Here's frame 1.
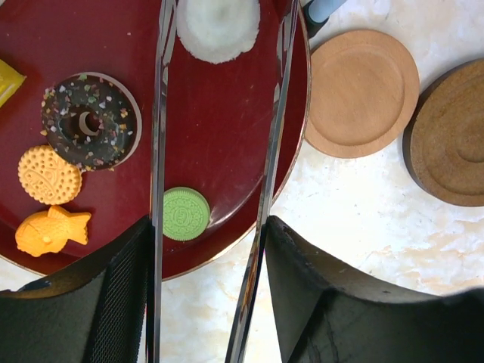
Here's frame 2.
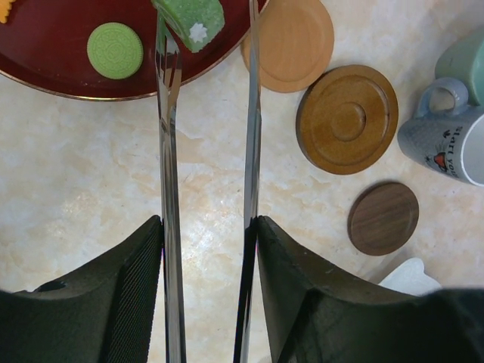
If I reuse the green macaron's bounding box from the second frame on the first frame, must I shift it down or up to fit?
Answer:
down
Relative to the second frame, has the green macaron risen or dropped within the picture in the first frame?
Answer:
dropped
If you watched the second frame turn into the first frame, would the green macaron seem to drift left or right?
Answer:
right
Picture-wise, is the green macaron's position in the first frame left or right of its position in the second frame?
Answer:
right
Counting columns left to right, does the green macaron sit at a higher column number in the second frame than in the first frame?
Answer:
no
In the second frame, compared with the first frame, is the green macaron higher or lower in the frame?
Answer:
higher
